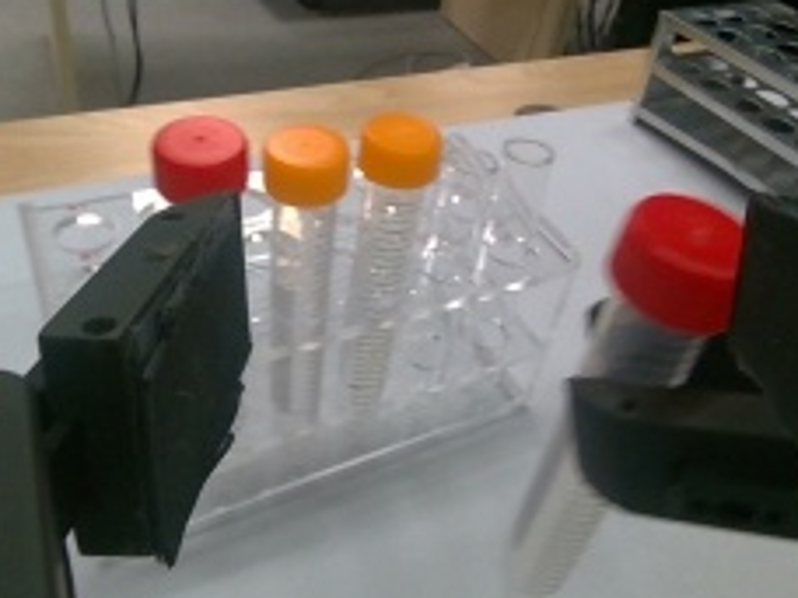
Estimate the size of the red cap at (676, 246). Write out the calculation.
Physical size ≈ 1.9 cm
Edges: (664, 321), (685, 197)
Apparent size = √((685 − 664)² + (321 − 197)²) = 126 px
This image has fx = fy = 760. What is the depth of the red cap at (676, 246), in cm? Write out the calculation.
Distance = focal length × physical size ÷ apparent size = 760 × 1.9 ÷ 126 = 11.5 cm
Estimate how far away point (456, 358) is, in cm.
25.2
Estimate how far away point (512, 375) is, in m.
0.27
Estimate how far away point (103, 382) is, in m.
0.07
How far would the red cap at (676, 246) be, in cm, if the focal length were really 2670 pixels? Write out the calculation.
Distance = focal length × physical size ÷ apparent size = 2670 × 1.9 ÷ 126 = 40.3 cm
